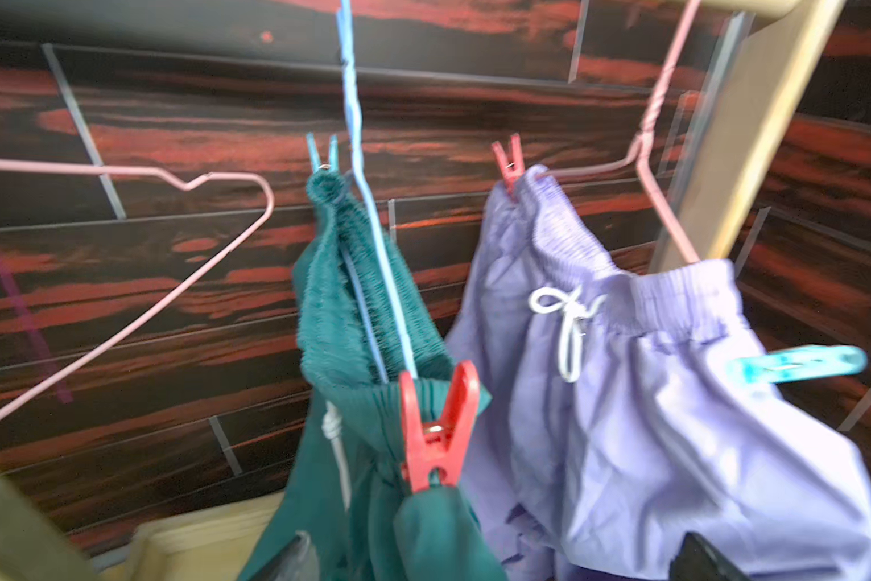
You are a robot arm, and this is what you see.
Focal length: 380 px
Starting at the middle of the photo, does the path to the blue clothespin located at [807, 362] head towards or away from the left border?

away from

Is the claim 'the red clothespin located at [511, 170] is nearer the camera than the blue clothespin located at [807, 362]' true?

no

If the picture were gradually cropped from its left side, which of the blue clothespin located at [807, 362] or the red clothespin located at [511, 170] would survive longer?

the blue clothespin

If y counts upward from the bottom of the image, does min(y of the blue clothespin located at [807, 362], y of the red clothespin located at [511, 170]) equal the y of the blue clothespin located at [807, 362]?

yes

